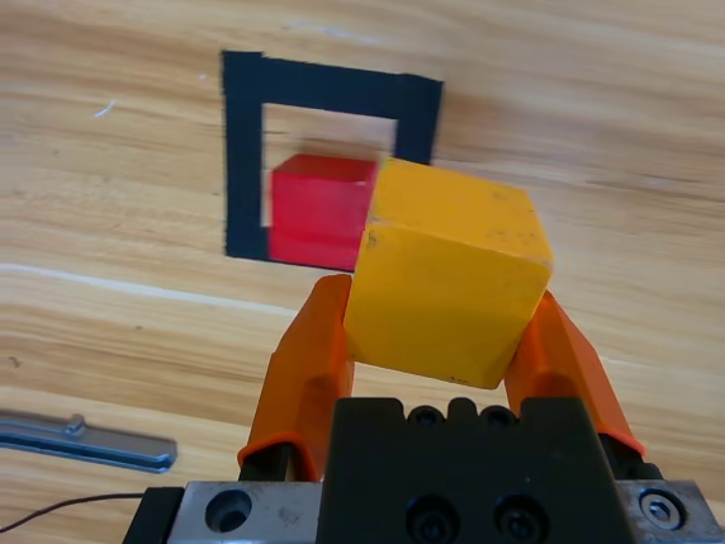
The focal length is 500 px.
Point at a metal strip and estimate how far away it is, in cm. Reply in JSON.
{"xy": [83, 440], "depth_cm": 31.7}
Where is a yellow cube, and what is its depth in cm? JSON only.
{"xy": [448, 279], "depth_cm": 11.3}
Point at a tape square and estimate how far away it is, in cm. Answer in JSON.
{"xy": [245, 164], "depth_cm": 24.5}
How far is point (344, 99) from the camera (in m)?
0.23
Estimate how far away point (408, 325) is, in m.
0.12
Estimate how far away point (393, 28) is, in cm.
21.4
